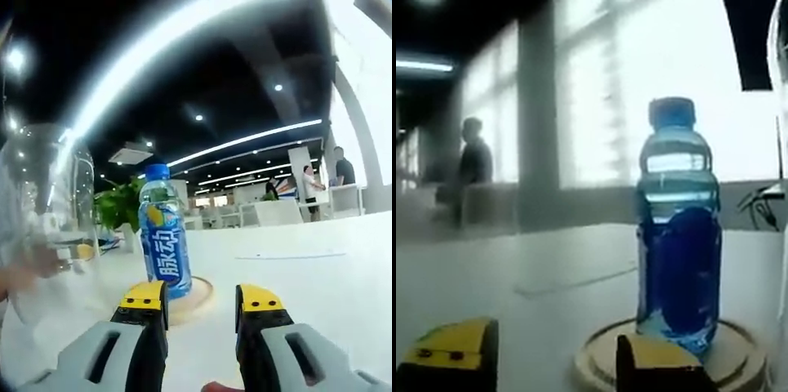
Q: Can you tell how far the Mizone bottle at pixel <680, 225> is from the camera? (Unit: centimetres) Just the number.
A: 22.5
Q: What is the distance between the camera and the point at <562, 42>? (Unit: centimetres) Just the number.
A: 242.4
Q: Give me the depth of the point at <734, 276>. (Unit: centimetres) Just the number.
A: 50.5
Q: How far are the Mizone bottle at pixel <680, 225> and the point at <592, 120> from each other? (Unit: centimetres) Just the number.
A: 208.6
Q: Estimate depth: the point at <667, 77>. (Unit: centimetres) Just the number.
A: 173.9
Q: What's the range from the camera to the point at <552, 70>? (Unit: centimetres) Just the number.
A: 254.9
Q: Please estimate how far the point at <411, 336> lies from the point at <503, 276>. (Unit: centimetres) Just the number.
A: 29.6
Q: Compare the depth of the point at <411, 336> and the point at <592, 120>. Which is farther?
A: point at <592, 120>
